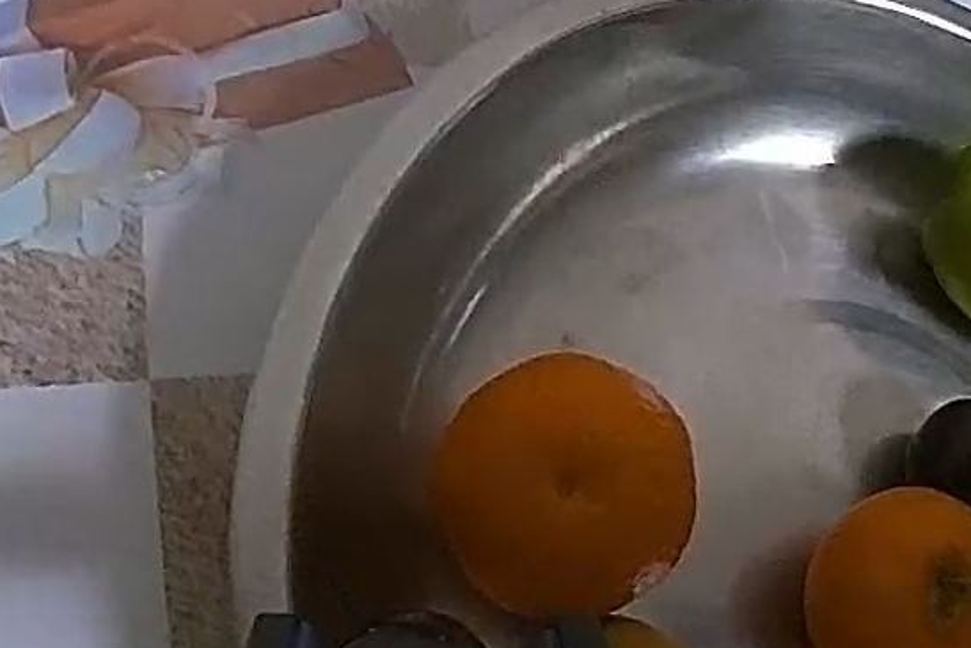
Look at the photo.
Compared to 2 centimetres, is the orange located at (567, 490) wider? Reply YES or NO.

YES

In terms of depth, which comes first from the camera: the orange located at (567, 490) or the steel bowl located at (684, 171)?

The orange

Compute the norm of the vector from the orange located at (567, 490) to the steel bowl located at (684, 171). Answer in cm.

8.6 centimetres

